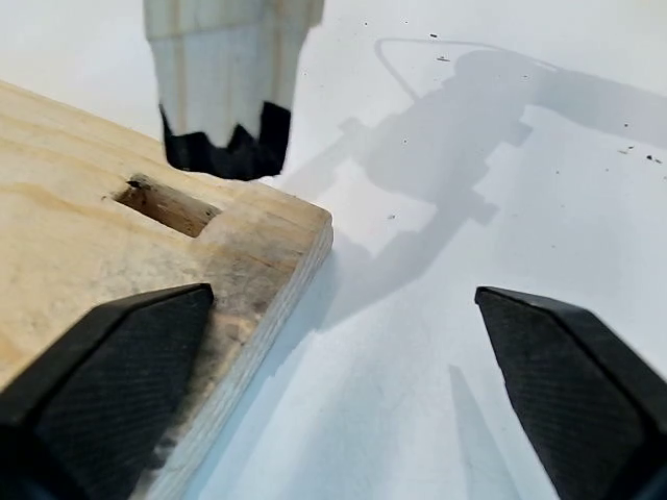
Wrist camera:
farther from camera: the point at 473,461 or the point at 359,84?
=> the point at 359,84
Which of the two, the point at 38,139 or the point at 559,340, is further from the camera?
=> the point at 38,139
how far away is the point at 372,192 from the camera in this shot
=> 162 millimeters
